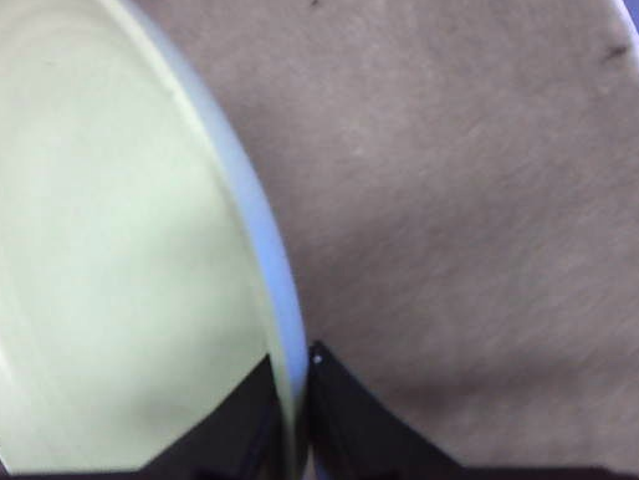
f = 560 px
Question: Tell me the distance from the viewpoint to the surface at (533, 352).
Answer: Approximately 25.2cm.

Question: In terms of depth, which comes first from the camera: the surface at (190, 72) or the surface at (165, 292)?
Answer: The surface at (190, 72).

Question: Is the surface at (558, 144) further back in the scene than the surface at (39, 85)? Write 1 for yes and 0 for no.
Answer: 1

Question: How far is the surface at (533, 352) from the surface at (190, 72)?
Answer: Approximately 20.5cm.

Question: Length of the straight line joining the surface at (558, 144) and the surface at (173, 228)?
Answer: Approximately 17.9cm.

